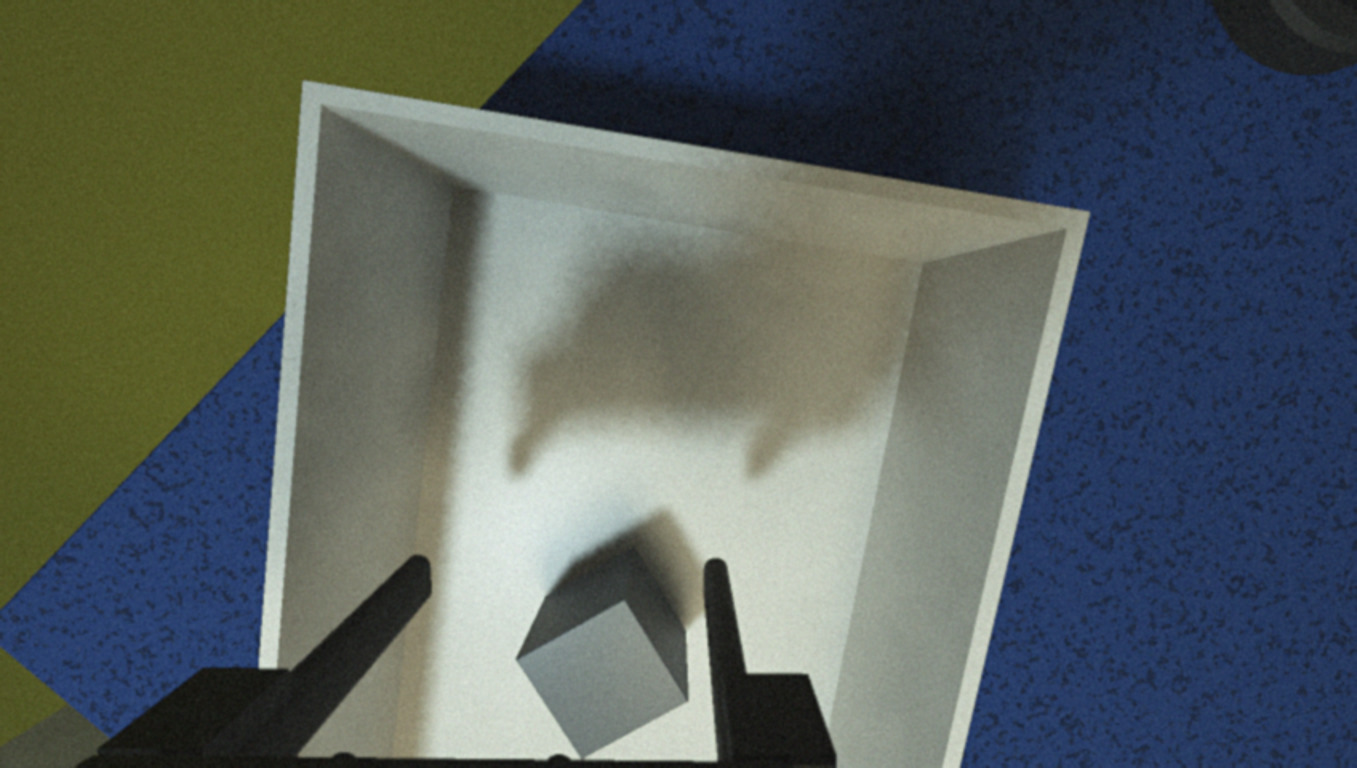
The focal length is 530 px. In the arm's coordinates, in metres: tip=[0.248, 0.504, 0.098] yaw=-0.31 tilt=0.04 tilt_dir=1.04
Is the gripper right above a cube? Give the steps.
Cube: pixel (607, 653)
Going straight down, the gripper lands at: (594, 515)
Gap right in the image ≈ 0.011 m
Gap up in the image ≈ -0.034 m
Image right, in the arm's axes = (cos(yaw), sin(yaw)) = (cos(-0.31), sin(-0.31)) = (0.952, -0.305)
Image up, in the arm's axes = (-sin(yaw), cos(yaw)) = (0.305, 0.952)
Move = gap right × image right + gap up × image up = 0.011 × (0.952, -0.305) + (-0.034) × (0.305, 0.952) = (0.000, -0.036) m
Goal = tip + move = (0.248, 0.504) + (0.000, -0.036) = (0.248, 0.468) m
Length of the move = √(0.000² + (-0.036)²) = 0.036 m
Lined up (within 0.02 m)? 0.036 ≥ 0.02, so no
